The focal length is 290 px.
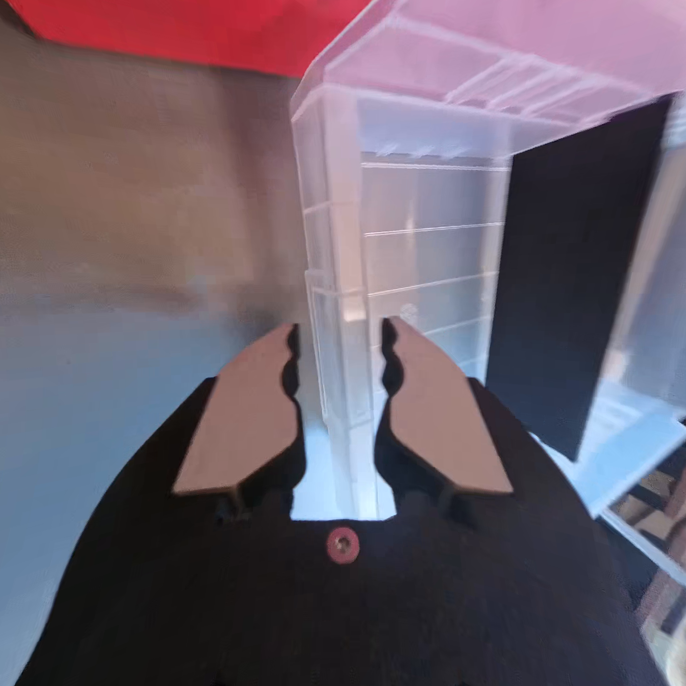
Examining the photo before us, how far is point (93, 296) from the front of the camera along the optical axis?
11.7cm

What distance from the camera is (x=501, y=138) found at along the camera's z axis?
15.3 centimetres

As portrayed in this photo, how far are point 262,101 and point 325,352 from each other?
114 mm

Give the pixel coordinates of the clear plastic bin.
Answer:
(334, 222)

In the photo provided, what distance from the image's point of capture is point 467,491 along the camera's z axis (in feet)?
0.202

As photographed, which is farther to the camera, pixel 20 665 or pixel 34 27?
pixel 20 665

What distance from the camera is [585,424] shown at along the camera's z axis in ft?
0.563

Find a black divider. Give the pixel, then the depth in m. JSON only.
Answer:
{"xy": [579, 259], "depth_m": 0.166}

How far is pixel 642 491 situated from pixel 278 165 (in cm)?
206.4

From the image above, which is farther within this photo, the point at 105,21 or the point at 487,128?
the point at 487,128

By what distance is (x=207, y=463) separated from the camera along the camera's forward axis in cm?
6.7

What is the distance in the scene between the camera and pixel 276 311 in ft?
0.503

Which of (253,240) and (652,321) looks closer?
(253,240)

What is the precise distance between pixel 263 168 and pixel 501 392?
222 mm

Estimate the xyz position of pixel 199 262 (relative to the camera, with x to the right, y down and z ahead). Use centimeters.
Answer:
(-6.5, -3.7, 13.1)

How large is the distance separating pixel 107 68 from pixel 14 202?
57 millimetres

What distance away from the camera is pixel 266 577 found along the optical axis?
4.6 cm

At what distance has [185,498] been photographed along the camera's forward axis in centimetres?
6.0

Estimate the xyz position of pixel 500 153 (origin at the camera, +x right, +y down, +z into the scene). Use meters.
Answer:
(0.098, -0.118, 0.180)
